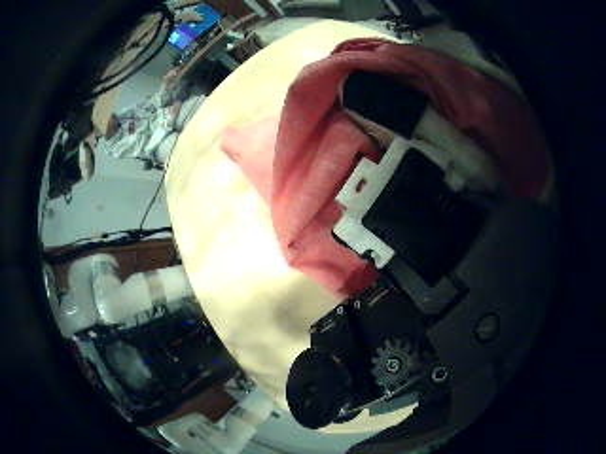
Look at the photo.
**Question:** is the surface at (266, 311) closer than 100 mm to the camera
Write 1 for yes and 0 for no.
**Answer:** 0

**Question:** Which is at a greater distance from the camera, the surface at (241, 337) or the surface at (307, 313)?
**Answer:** The surface at (241, 337)

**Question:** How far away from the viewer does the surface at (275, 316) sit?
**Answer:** Approximately 202 mm

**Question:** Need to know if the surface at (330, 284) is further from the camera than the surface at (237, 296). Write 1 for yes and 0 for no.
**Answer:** 0

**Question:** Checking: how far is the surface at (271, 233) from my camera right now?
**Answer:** Approximately 200 mm

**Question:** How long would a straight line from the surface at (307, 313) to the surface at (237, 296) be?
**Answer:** Approximately 135 mm

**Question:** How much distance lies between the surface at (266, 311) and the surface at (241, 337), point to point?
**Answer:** Approximately 123 mm

